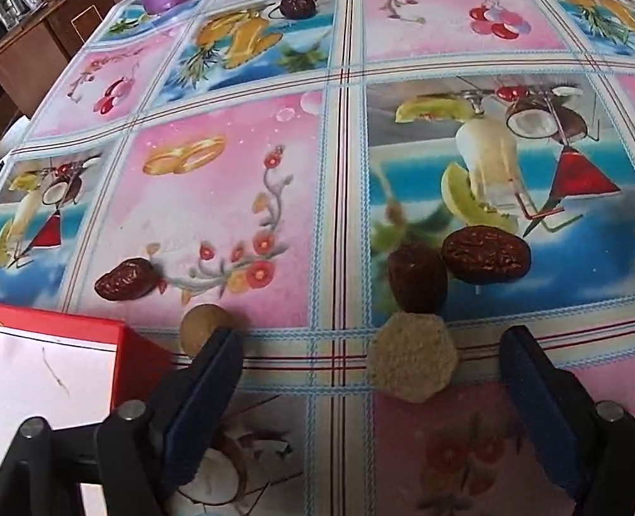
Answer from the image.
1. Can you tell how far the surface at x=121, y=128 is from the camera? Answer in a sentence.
I'd estimate 231 mm.
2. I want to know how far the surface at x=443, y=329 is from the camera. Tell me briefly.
104 mm.
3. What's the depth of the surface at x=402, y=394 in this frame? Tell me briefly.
104 mm.
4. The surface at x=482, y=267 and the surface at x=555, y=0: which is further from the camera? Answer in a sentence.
The surface at x=555, y=0 is deeper.
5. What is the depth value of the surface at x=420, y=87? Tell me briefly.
177 mm.
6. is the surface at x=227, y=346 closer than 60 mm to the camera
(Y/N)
N
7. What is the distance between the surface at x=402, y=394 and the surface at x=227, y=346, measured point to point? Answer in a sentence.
My estimate is 52 mm.
